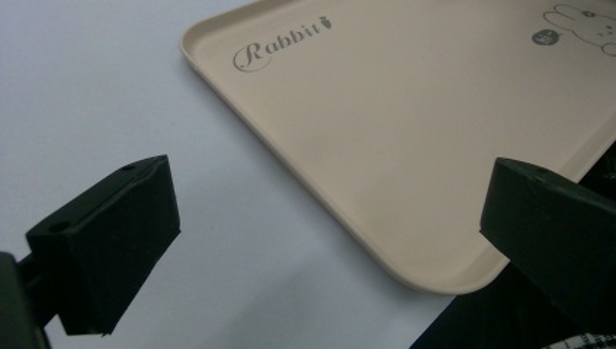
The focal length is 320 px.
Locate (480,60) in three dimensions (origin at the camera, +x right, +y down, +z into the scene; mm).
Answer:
(139, -93, 253)

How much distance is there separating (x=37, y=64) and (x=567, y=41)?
0.433m

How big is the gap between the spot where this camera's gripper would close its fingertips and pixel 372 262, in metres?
0.066

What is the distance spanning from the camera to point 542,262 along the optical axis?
73mm

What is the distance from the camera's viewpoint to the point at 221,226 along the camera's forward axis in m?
0.166

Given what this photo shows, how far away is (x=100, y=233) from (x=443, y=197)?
0.166 meters

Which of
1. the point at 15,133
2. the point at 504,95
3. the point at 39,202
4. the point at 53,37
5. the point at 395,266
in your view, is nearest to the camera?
the point at 395,266

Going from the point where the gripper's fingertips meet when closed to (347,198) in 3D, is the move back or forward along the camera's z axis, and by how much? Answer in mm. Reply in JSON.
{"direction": "forward", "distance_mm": 64}

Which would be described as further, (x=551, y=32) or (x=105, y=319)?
(x=551, y=32)

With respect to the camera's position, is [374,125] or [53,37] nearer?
[374,125]

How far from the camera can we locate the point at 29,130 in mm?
200

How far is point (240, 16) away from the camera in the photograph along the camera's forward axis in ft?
0.887

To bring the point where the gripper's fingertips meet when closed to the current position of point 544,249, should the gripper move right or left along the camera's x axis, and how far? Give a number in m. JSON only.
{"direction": "right", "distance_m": 0.044}

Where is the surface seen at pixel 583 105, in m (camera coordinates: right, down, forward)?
(0.199, -0.050, 0.226)

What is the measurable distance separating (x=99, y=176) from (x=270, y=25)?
0.182 metres

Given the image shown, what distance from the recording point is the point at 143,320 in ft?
0.455

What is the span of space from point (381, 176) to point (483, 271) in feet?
0.230

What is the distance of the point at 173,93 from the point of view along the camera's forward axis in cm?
22.4

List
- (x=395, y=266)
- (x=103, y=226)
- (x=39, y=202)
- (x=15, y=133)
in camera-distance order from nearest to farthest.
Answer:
1. (x=103, y=226)
2. (x=395, y=266)
3. (x=39, y=202)
4. (x=15, y=133)

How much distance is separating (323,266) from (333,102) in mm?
116

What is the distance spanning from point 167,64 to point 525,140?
10.30 inches

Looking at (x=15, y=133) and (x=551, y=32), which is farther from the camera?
(x=551, y=32)

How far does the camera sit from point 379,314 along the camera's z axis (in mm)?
143

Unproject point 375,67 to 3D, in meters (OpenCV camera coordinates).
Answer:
(0.052, -0.083, 0.244)

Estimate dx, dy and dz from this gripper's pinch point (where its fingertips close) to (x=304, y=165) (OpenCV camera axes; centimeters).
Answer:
(-1.2, -0.8, 7.6)

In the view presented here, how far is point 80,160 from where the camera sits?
0.187 meters

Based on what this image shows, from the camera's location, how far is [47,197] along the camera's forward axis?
0.566 feet
